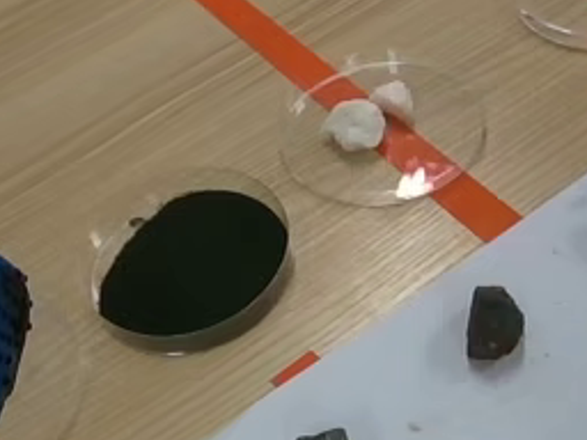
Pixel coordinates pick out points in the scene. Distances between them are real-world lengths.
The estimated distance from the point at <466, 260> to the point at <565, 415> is 0.076 m.
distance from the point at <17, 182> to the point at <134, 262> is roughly 0.088 m
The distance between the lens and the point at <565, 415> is 0.306 m.
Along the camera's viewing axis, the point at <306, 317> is 0.350 m out.
